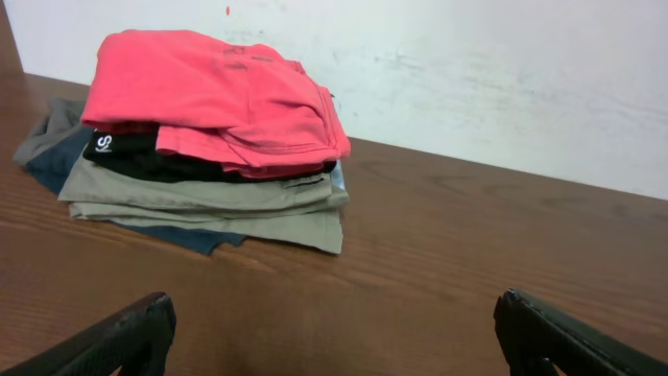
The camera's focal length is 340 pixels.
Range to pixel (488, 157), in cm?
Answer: Approximately 61.7cm.
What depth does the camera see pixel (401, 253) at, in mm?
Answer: Maybe 374mm.
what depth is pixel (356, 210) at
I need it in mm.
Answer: 426mm or so.
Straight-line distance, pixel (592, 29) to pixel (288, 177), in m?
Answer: Around 0.509m.
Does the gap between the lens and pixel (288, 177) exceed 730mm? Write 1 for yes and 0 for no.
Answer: 0
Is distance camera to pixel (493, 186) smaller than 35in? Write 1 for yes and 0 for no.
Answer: 1
